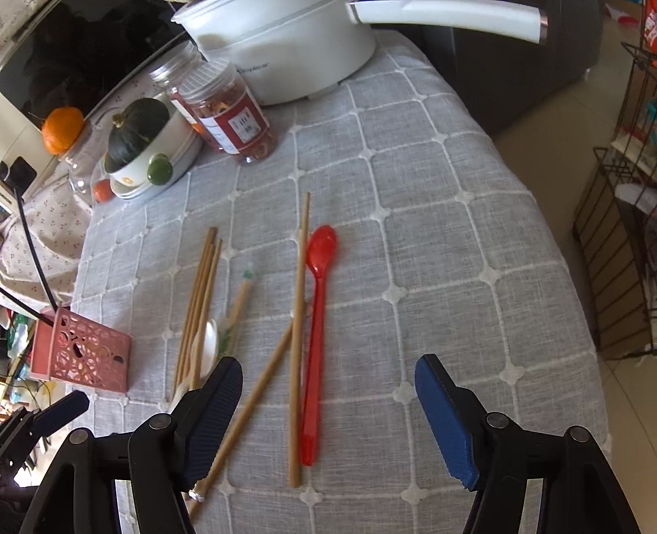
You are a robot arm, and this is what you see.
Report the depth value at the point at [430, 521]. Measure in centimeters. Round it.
Roughly 14 centimeters
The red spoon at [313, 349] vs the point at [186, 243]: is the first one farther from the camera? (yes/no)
No
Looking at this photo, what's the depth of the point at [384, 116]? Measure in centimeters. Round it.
Roughly 29 centimeters
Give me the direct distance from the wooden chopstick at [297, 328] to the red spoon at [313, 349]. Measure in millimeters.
Roughly 20 millimeters
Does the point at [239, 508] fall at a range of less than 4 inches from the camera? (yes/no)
No
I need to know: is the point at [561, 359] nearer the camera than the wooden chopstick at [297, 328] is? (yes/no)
Yes
